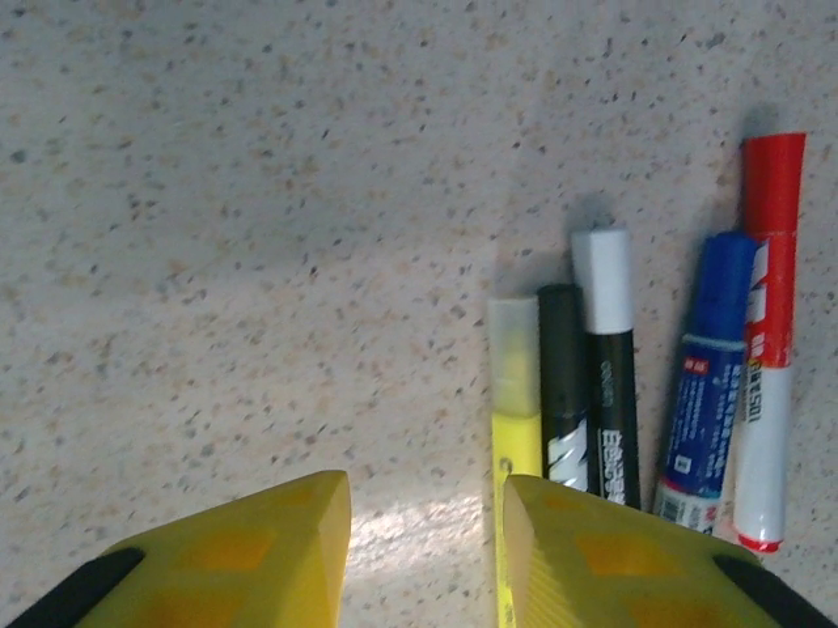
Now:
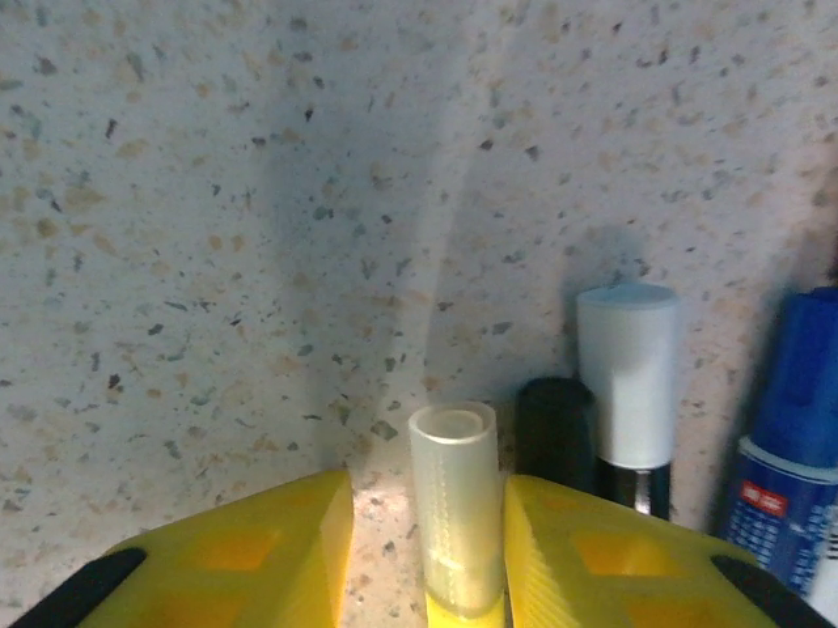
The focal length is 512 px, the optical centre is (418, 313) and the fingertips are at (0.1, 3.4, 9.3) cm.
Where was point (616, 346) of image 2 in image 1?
[594, 268]
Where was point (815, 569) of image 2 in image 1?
[731, 410]
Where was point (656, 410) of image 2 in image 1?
[621, 306]
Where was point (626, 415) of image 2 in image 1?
[602, 308]
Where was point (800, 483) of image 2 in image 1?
[717, 352]
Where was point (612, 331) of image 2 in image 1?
[591, 259]
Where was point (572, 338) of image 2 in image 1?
[570, 260]
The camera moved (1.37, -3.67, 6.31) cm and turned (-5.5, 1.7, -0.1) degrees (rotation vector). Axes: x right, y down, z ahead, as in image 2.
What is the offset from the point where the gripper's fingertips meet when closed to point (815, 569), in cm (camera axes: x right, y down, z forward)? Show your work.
Same point in image 1: (731, 410)
Lens distortion: small
Corrected for the turn = (731, 410) rotated by (5.5, -1.7, 0.1) degrees = (706, 359)
Parallax in y = 359 - 569 = -210 px
Pixels from centre = 359 - 313 = 46 px
Depth = (focal length * move down - pixels from centre * move ahead) / parallax = (512 * (-3.67) - 46 * 6.31) / (-210) = (-1879.04 - 290.26) / (-210) = -2169.3 / (-210) = 10.3 cm
Right of the camera = (x - centre x) * depth / focal length = (815 - 418) * 10.3 / 512 = 8.0 cm
Down from the camera = (y - centre y) * depth / focal length = (569 - 313) * 10.3 / 512 = 5.2 cm
From the fingertips = (right, down, depth) - fingertips = (8.0, 5.2, 10.3) - (0.1, 3.4, 9.3) = (7.9, 1.8, 1.0) cm
Between the fingers? no
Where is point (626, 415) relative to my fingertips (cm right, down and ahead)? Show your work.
Same point in image 1: (602, 308)
Lens distortion: small
Corrected for the turn = (602, 308) rotated by (5.5, -1.7, 0.1) degrees = (586, 259)
Parallax in y = 259 - 415 = -156 px
Pixels from centre = 259 - 313 = -54 px
Depth = (focal length * move down - pixels from centre * move ahead) / parallax = (512 * (-3.67) - (-54) * 6.31) / (-156) = (-1879.04 - (-340.74)) / (-156) = -1538.3 / (-156) = 9.9 cm
Right of the camera = (x - centre x) * depth / focal length = (626 - 418) * 9.9 / 512 = 4.0 cm
Down from the camera = (y - centre y) * depth / focal length = (415 - 313) * 9.9 / 512 = 2.0 cm
From the fingertips = (right, down, depth) - fingertips = (4.0, 2.0, 9.9) - (0.1, 3.4, 9.3) = (3.9, -1.4, 0.6) cm
Between the fingers? maybe
